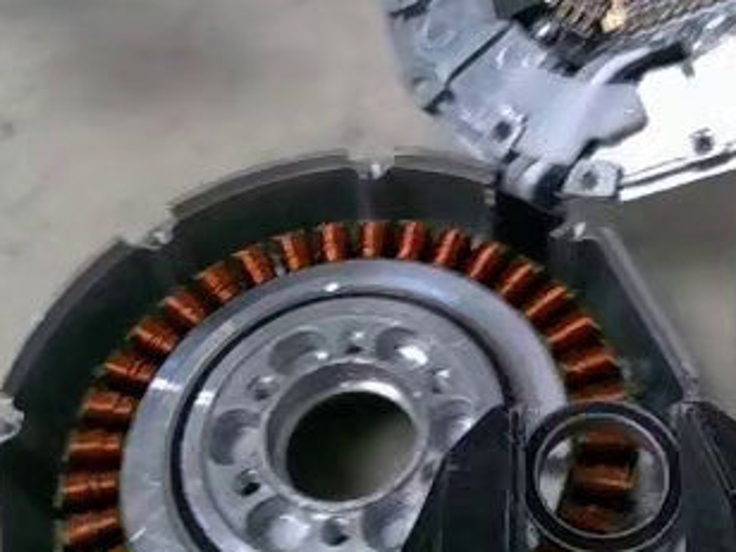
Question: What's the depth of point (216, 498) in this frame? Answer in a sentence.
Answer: The estimated depth of point (216, 498) from the camera is 12.1 cm.

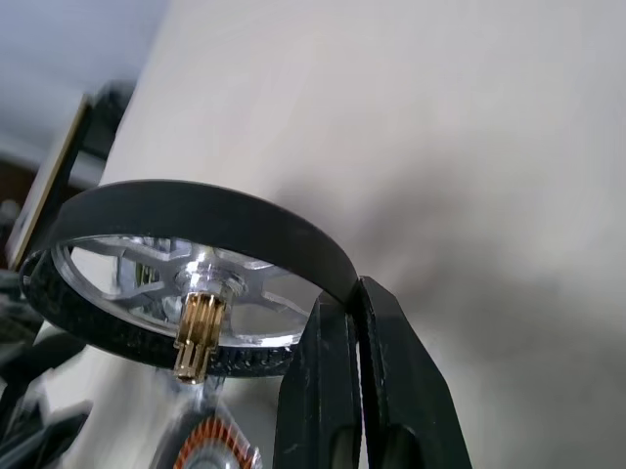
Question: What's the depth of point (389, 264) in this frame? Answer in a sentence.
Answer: The estimated depth of point (389, 264) from the camera is 15.3 cm.

